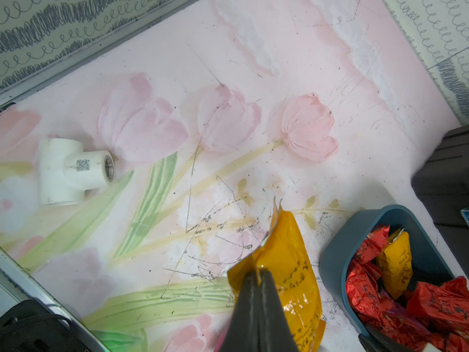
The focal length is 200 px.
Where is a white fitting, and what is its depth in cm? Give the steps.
Position in the image: (74, 170)
Edge pixels: (76, 141), (76, 203)
Span in the image = 203 - 141 = 62 px
Physical span: about 6.0 cm
Distance = focal length * physical span / span in the image = 200 * 6.0 / 62 = 19.4 cm
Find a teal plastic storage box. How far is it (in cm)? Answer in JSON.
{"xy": [431, 270], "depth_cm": 31.6}
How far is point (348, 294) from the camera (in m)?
0.262
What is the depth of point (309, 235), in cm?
30.6
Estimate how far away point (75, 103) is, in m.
0.232
